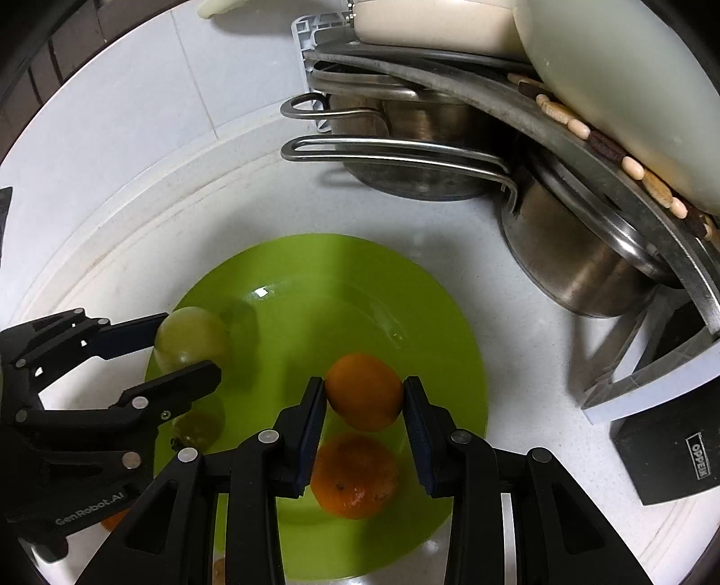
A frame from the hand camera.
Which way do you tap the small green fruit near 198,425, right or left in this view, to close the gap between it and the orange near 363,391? right
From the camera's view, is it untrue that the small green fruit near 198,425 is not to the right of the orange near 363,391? no
